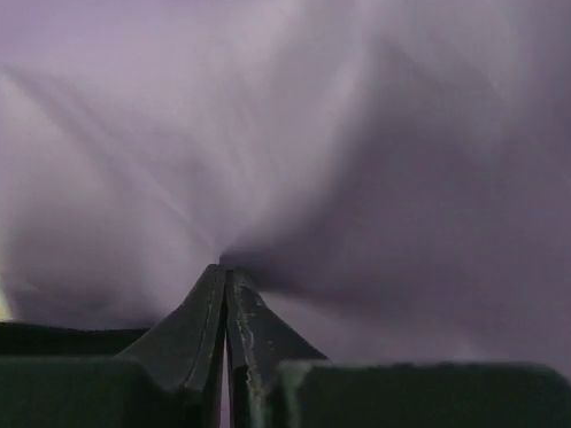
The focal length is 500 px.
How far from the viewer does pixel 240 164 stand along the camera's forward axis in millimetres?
152

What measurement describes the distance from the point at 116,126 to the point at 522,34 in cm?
12.8

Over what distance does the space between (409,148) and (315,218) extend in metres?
0.03

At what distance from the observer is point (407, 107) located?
12.5 cm

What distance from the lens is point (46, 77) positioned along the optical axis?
186 mm

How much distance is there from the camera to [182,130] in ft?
0.53

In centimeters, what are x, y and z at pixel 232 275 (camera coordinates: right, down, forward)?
(-1.4, 1.6, 13.0)

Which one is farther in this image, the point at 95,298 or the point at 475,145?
the point at 95,298

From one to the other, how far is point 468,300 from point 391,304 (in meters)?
0.02

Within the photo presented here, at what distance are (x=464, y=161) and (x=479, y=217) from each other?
1.4cm

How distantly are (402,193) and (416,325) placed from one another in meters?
0.04

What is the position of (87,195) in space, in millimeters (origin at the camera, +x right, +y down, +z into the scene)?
(-77, -7, 186)

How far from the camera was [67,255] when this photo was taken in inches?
7.83

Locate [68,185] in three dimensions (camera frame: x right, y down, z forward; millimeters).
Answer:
(-87, -11, 190)

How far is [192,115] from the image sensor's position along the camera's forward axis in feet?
0.52

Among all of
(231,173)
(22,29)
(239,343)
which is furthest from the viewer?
(22,29)

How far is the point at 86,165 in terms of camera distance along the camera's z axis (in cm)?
18.4

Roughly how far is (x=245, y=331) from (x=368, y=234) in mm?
56

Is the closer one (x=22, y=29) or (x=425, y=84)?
(x=425, y=84)

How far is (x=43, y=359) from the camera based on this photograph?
32mm

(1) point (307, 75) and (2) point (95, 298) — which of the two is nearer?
(1) point (307, 75)

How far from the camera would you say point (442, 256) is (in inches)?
5.10

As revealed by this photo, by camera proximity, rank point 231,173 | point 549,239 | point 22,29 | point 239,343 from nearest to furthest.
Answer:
point 239,343
point 549,239
point 231,173
point 22,29
